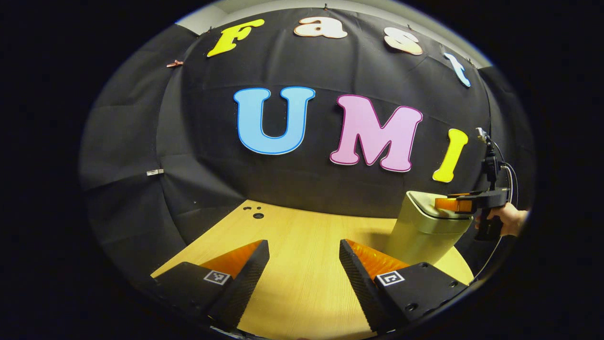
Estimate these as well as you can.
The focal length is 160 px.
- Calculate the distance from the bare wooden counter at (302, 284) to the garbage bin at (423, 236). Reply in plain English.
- The vector from the bare wooden counter at (302, 284) to the garbage bin at (423, 236) has a length of 0.361 m.
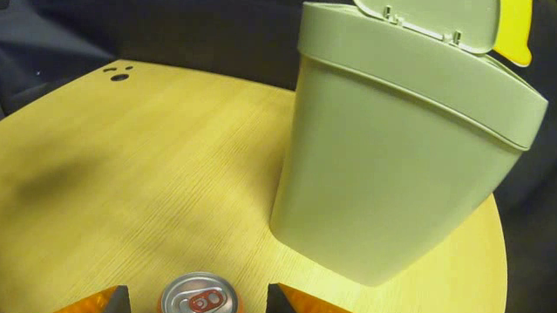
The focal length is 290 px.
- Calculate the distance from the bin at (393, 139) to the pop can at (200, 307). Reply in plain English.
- The vector from the bin at (393, 139) to the pop can at (200, 307) has a length of 0.178 m.
